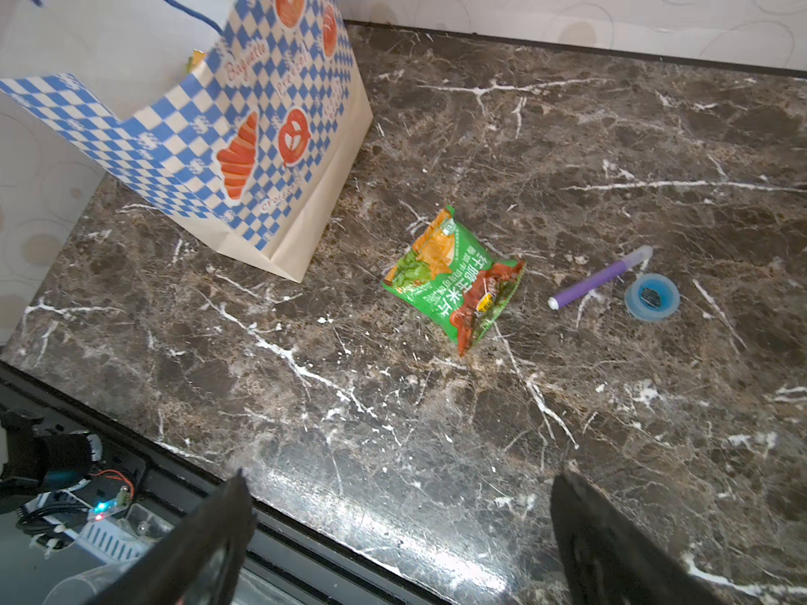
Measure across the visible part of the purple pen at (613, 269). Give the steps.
Actual size ≈ 13.9 cm
Opposite edges: (549, 306), (652, 248)
Apparent size = √((652 - 549)² + (306 - 248)²) = 118 px
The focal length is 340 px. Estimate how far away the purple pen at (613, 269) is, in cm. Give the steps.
Distance = focal length · actual size / apparent size = 340 · 13.9 / 118 = 40.1 cm
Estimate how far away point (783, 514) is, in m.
0.330
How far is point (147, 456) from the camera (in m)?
0.449
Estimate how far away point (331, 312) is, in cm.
46.4
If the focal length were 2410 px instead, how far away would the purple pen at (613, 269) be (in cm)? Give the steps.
Distance = focal length · actual size / apparent size = 2410 · 13.9 / 118 = 283.9 cm
